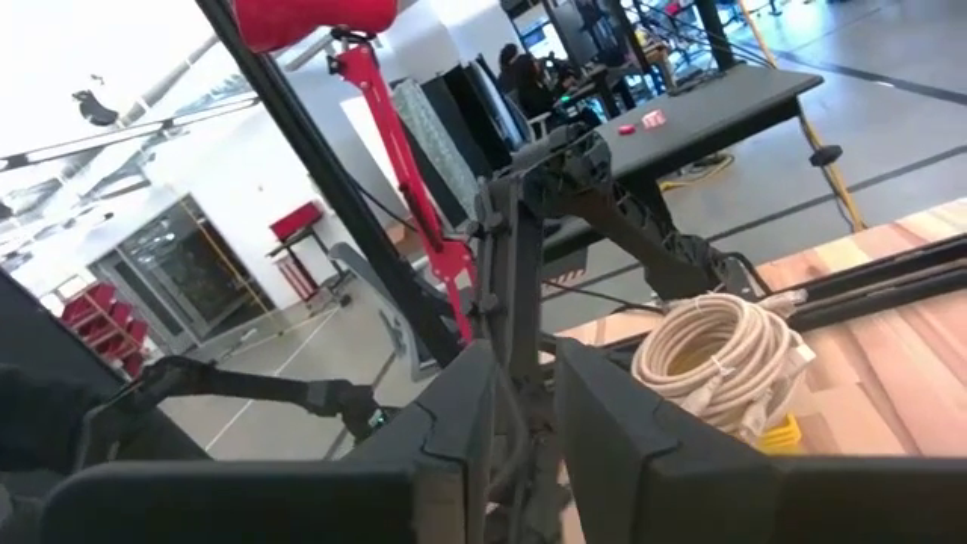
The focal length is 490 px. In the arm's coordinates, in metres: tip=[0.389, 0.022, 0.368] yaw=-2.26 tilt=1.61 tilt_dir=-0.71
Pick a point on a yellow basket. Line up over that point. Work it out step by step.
Yellow basket: pixel (780, 440)
Going straight down, the gripper lands: below the image
Offset right in the image: about 0.120 m
Offset up in the image: about 0.261 m
Image right, in the arm's axes = (cos(yaw), sin(yaw)) = (cos(-2.26), sin(-2.26)) = (-0.636, -0.772)
Image up, in the arm's axes = (-sin(yaw), cos(yaw)) = (0.772, -0.636)
Move = offset right * image right + offset up * image up = 0.120 * (-0.636, -0.772) + 0.261 * (0.772, -0.636) = (0.125, -0.259) m
New position = tip + move = (0.389, 0.022) + (0.125, -0.259) = (0.514, -0.237) m
Length of the move = sqrt(0.125^2 + (-0.259)^2) = 0.288 m
Lined up before moving (within 0.02 m)? 0.288 >= 0.02, so no
